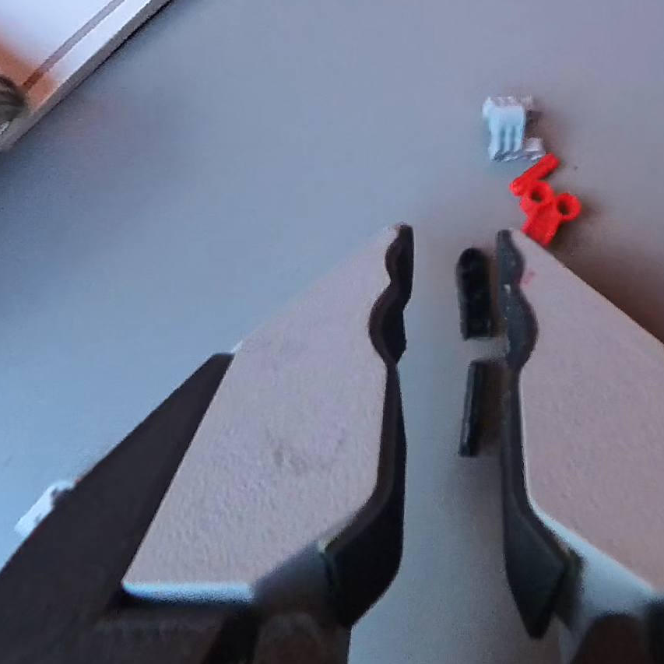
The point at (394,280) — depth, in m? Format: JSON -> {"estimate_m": 0.113}
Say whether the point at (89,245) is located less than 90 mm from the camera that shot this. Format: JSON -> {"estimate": false}
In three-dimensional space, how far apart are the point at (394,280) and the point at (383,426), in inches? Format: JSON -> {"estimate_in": 1.4}
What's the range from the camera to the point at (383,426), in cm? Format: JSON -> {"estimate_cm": 8.4}
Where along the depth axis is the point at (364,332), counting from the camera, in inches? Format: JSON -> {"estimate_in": 3.9}
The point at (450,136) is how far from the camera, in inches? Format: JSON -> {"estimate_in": 6.7}
